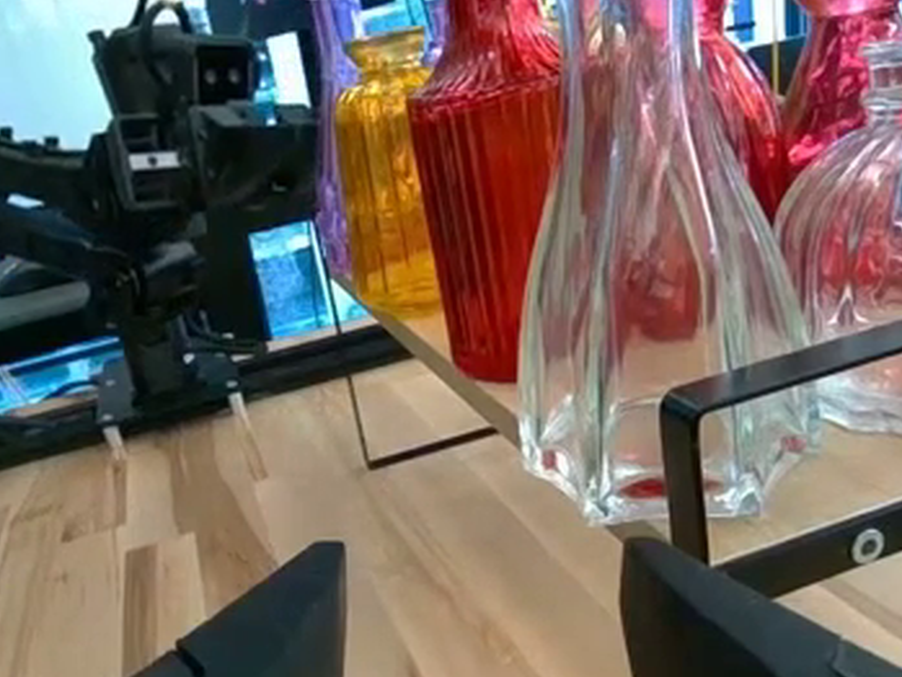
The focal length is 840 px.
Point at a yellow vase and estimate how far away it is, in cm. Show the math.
Pixel: (396, 282)
Opposite edges: (379, 36), (392, 314)
Apparent span = √((392 − 379)² + (314 − 36)²) = 278 px
Physical span ≈ 11.4 cm
Distance from the camera = focal length × physical span ÷ apparent span = 840 × 11.4 ÷ 278 = 34.4 cm
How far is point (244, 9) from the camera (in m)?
1.427
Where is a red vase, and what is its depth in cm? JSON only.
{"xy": [487, 96], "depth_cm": 23.3}
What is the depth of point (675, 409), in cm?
14.5
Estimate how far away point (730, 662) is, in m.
0.077
